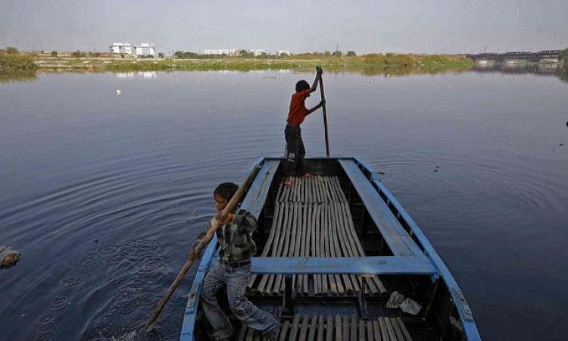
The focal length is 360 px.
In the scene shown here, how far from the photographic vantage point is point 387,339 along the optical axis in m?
3.33

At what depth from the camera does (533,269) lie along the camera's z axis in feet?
20.4

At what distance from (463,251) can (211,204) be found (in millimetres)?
5659

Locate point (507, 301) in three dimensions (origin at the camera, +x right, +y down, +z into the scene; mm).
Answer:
(3401, 1997, 5410)

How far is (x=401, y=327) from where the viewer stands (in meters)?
3.49

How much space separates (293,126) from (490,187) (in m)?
6.09

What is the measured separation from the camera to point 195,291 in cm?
332

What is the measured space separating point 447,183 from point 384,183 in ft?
5.76

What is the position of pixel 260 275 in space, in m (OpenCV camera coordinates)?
(-0.31, 1.35, 4.57)

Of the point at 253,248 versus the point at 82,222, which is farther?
the point at 82,222

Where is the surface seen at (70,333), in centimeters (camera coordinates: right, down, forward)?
(-283, 216, 472)

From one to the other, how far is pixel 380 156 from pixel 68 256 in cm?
968

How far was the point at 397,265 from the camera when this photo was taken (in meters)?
3.69

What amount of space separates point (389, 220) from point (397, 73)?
47617 mm

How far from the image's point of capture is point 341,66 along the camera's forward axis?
64.5m

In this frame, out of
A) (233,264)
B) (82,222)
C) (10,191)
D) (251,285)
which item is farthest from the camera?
(10,191)

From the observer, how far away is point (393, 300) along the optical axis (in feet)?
13.2

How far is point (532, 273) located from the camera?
6.11 m

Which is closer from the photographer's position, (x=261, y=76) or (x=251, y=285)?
(x=251, y=285)

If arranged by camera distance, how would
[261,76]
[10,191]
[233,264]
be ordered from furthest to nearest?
[261,76] > [10,191] > [233,264]

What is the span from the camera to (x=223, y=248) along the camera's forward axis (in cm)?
328

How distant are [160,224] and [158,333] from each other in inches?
133

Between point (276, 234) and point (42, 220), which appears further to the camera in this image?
point (42, 220)
